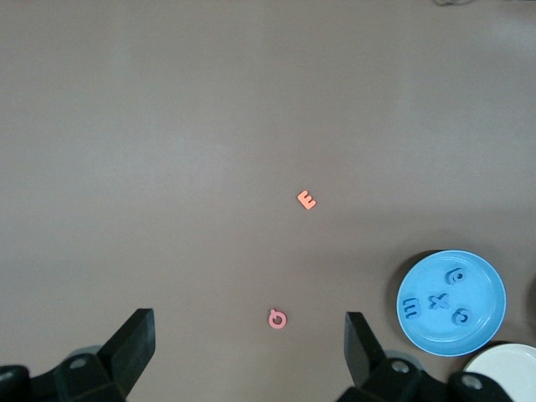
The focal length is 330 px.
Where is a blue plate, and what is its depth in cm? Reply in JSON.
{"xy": [483, 328], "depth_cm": 59.8}
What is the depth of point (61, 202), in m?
0.606
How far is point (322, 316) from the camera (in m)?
0.616
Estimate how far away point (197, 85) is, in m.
0.590
